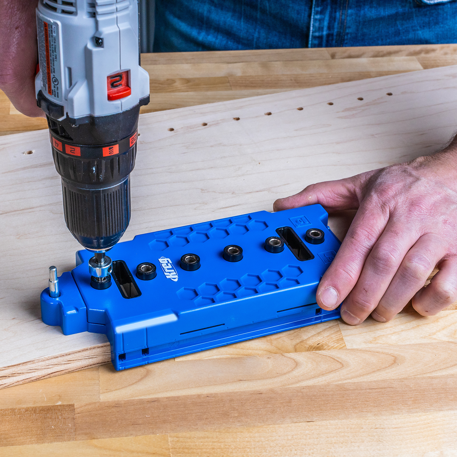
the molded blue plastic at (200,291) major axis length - 21 cm.
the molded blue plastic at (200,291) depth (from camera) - 61 cm.
